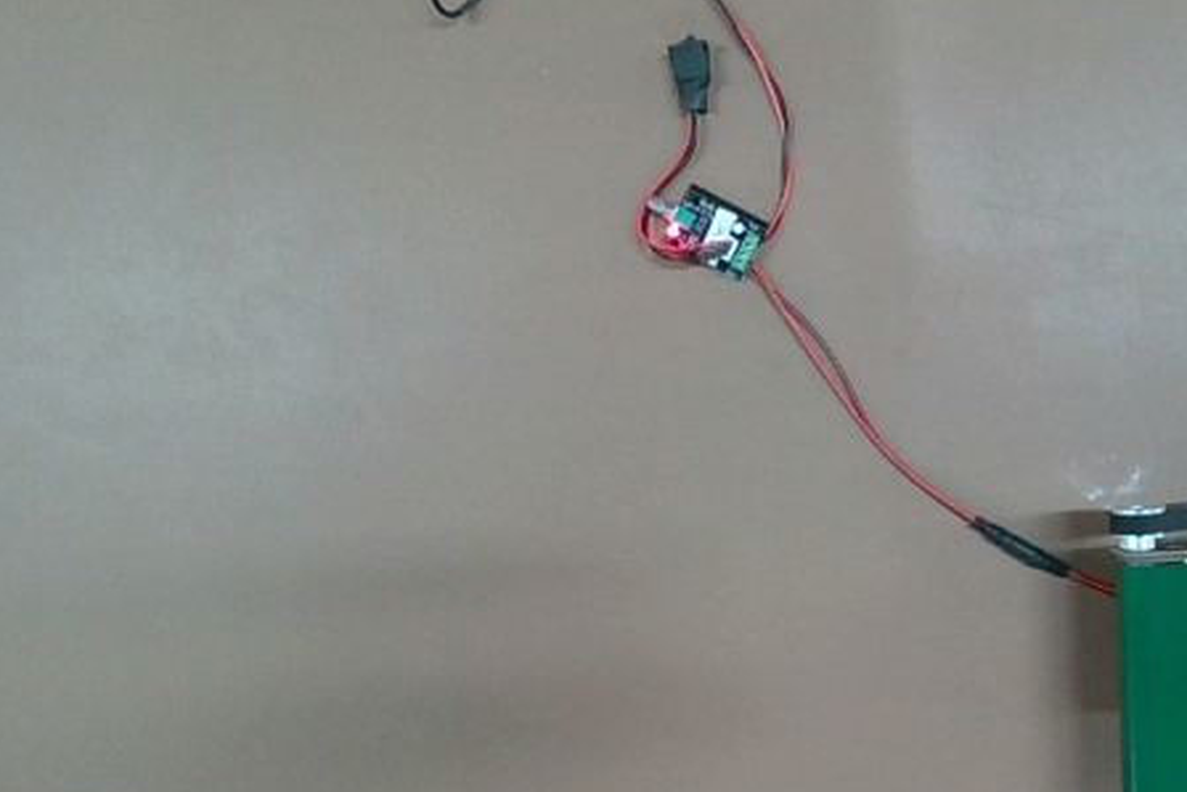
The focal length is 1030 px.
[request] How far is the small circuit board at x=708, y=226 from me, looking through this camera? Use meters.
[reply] 0.560m.
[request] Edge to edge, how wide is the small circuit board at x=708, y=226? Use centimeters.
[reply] 3.4cm.
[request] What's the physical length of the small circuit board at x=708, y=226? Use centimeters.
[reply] 4.8cm.
